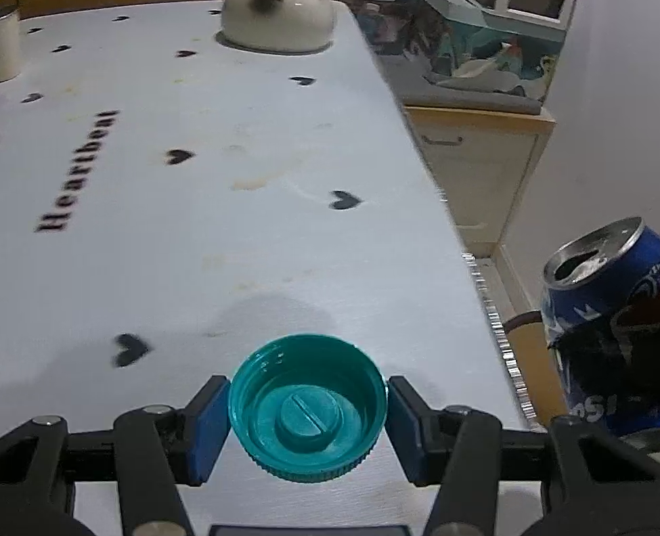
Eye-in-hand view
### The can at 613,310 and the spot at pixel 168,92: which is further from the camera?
The spot at pixel 168,92.

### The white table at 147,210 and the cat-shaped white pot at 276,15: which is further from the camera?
The cat-shaped white pot.

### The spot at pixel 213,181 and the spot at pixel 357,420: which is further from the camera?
The spot at pixel 213,181.

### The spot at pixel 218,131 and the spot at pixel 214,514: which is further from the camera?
The spot at pixel 218,131.

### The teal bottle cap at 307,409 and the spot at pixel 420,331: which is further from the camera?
The spot at pixel 420,331.

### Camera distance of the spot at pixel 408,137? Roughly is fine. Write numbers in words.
Fifty-four centimetres.

